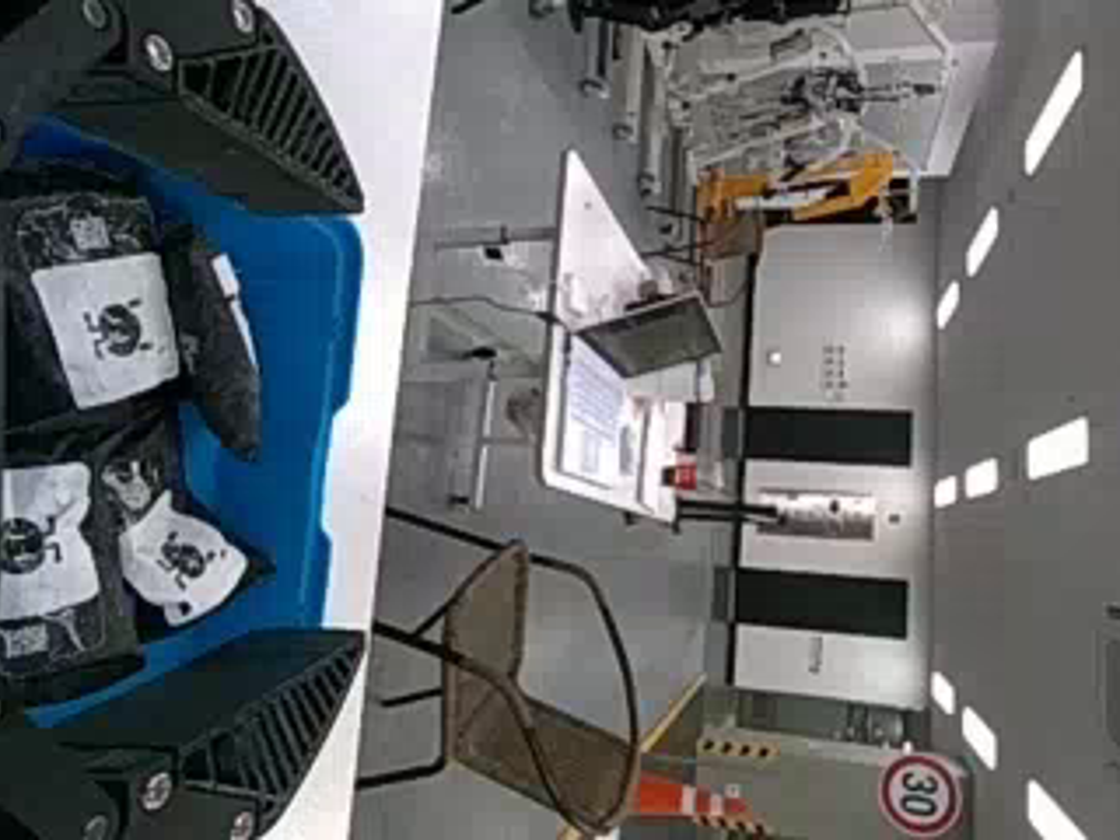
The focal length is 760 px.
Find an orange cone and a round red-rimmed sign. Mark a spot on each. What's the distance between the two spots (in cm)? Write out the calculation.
Orange cone: at (670, 796), depth ≈ 446.8 cm
Round red-rimmed sign: at (918, 785), depth ≈ 433.1 cm
Offset across the image ≈ 142.5 cm
Depth offset = 446.8 - 433.1 = 13.7 cm
Total distance = sqrt(offset across the image^2 + depth offset^2) = sqrt(142.5^2 + 13.7^2) = 143.2 cm
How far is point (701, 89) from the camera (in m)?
4.91
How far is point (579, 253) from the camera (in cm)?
139.4
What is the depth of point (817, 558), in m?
9.42
